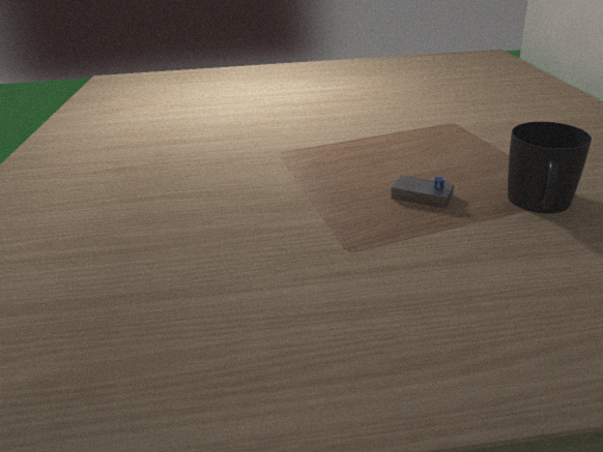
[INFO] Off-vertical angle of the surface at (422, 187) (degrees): 88°
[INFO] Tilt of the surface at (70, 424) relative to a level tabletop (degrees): 0°
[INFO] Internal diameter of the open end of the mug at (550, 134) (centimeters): 8.7 cm
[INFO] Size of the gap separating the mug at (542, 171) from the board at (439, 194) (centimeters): 6.8 cm
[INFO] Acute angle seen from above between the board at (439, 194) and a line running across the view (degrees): 27°
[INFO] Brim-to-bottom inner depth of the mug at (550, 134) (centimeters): 8.6 cm
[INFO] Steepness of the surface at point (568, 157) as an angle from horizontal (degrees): 88°
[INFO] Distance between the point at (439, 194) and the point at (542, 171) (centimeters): 12.3 cm
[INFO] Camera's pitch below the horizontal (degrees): 31°
